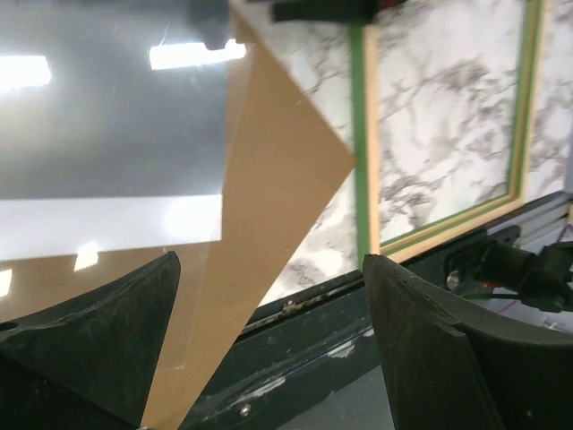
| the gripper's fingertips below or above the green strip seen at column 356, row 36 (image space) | below |
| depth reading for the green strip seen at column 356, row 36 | 316 mm |
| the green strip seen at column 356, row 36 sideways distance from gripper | 68 mm to the right |
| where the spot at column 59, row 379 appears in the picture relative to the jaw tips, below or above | below |
